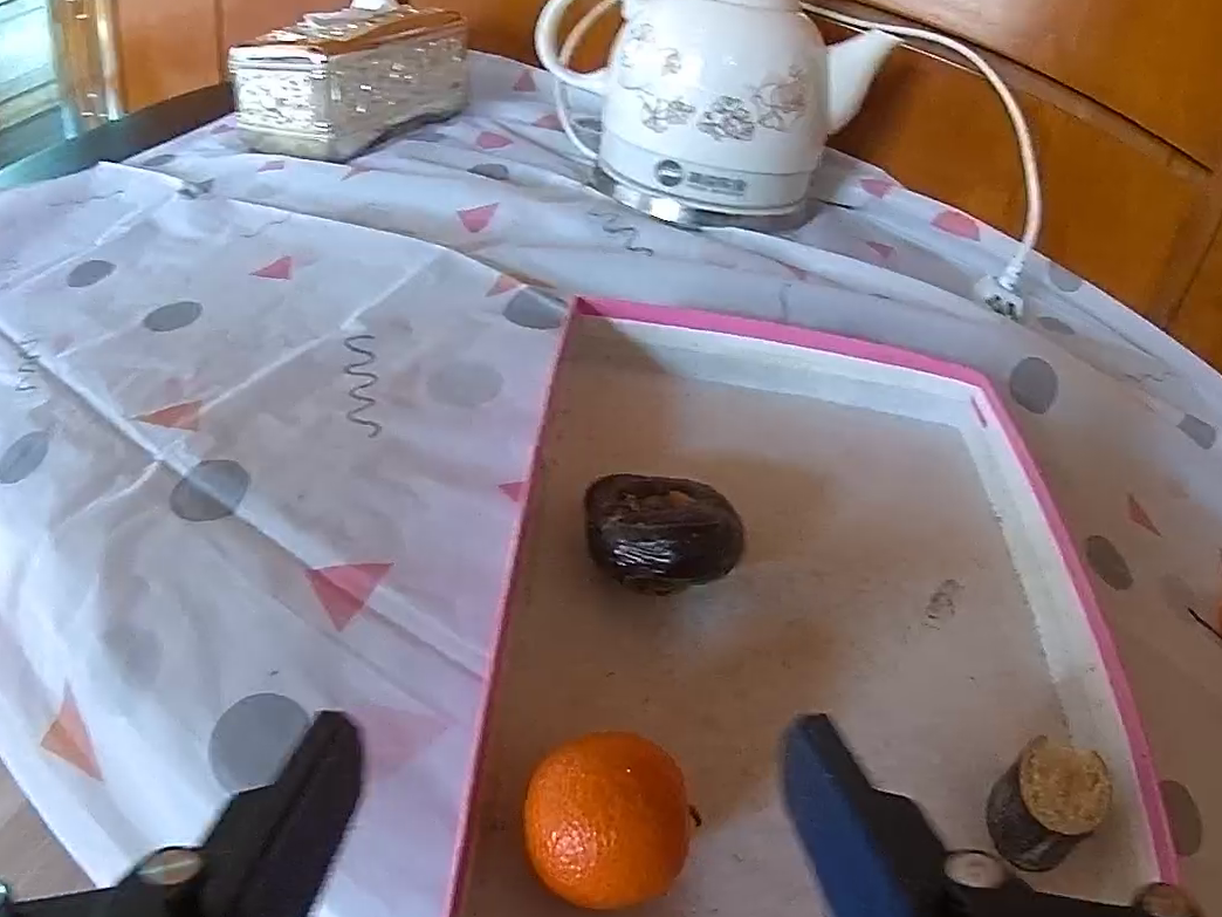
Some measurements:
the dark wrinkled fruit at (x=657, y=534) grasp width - 0.044 meters.
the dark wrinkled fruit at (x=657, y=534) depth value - 0.194 meters.
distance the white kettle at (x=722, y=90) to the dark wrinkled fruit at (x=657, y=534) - 0.308 meters.
